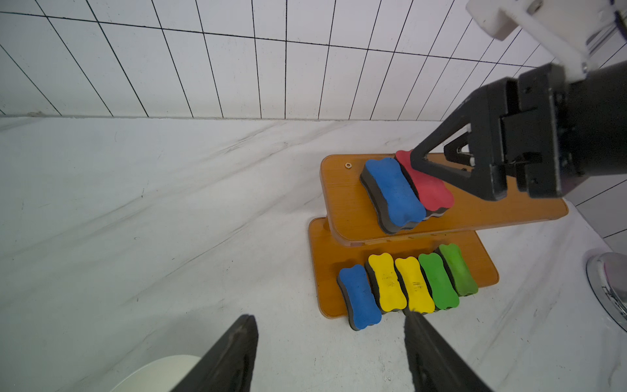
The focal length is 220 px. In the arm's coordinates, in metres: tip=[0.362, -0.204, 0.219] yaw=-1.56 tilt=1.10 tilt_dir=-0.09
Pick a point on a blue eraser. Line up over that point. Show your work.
Blue eraser: pixel (364, 313)
Spot straight below the gripper: (289, 349)
Offset right in the image ≈ 0.084 m
Offset up in the image ≈ 0.033 m
Image right, in the arm's axes = (cos(yaw), sin(yaw)) = (cos(-1.56), sin(-1.56)) = (0.011, -1.000)
Image up, in the arm's axes = (-sin(yaw), cos(yaw)) = (1.000, 0.011)
Move = offset right × image right + offset up × image up = 0.084 × (0.011, -1.000) + 0.033 × (1.000, 0.011) = (0.034, -0.084) m
Goal = tip + move = (0.362, -0.204) + (0.034, -0.084) = (0.396, -0.288) m
Distance to move = √(0.034² + (-0.084)²) = 0.091 m
Lined up to begin with (within 0.02 m)? 0.091 ≥ 0.02, so no
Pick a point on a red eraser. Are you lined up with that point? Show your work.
Red eraser: pixel (434, 195)
Spot straight below the gripper: (289, 349)
Offset right in the image ≈ 0.113 m
Offset up in the image ≈ 0.107 m
Image right, in the arm's axes = (cos(yaw), sin(yaw)) = (cos(-1.56), sin(-1.56)) = (0.011, -1.000)
Image up, in the arm's axes = (-sin(yaw), cos(yaw)) = (1.000, 0.011)
Move = offset right × image right + offset up × image up = 0.113 × (0.011, -1.000) + 0.107 × (1.000, 0.011) = (0.108, -0.112) m
Goal = tip + move = (0.362, -0.204) + (0.108, -0.112) = (0.470, -0.316) m
Distance to move = √(0.108² + (-0.112)²) = 0.156 m
Lined up (within 0.02 m)? 0.156 ≥ 0.02, so no
